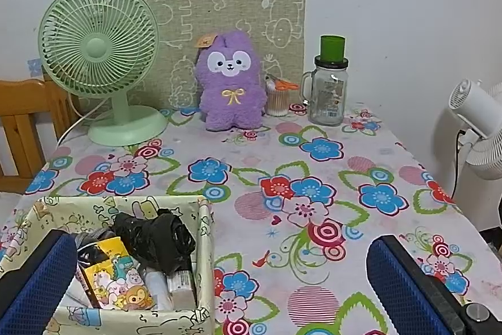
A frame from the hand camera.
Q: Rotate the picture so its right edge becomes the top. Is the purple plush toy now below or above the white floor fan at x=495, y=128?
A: below
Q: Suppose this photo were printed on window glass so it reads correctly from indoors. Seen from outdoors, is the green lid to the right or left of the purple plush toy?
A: left
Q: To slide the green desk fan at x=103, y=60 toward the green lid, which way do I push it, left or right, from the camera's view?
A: right
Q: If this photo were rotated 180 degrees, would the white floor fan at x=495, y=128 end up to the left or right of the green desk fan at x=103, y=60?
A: left
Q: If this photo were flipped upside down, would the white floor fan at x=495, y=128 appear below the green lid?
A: no
